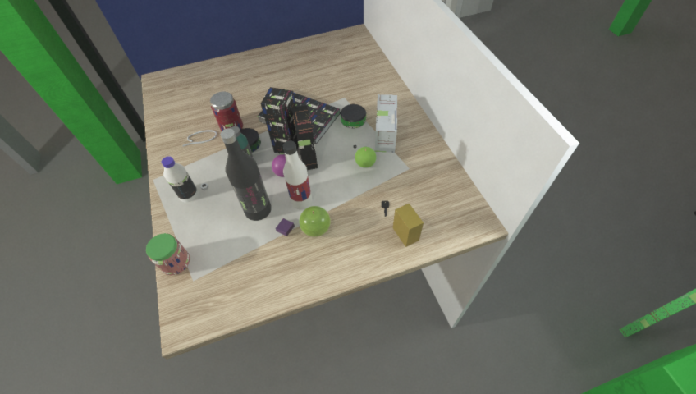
Operator: How far is the bottle at column 296, row 177 from me, looking through this camera?
A: 14.3 inches
B: 37.9 inches
C: 23.3 inches
Robot: B: 37.9 inches
Operator: Estimate the depth separation of the can at column 353, row 116 relative to the box at column 280, row 117.
A: 4.3 inches
B: 10.9 inches
C: 6.8 inches
Robot: C: 6.8 inches
Operator: Does point column 259, row 101 lie beyond 30 inches of the camera?
A: No
B: Yes
Robot: B: Yes
Operator: Depth of point column 198, row 192 from the viewer?
A: 22.5 inches
B: 86.7 inches
C: 44.2 inches
Robot: C: 44.2 inches
Operator: distance camera point column 320, row 176
A: 45.0 inches
B: 31.6 inches
C: 64.2 inches
D: 22.1 inches
Robot: A: 45.0 inches
Operator: camera to point column 222, row 110 distance pls
A: 21.3 inches
B: 9.8 inches
C: 4.6 inches
D: 45.9 inches
Robot: D: 45.9 inches
Operator: camera to point column 362, row 163 distance pls
A: 10.2 inches
B: 44.2 inches
C: 21.3 inches
Robot: B: 44.2 inches
Operator: What distance is point column 330, row 105 from the camera at?
A: 27.1 inches
B: 176.2 inches
C: 50.6 inches
D: 94.5 inches
Robot: C: 50.6 inches
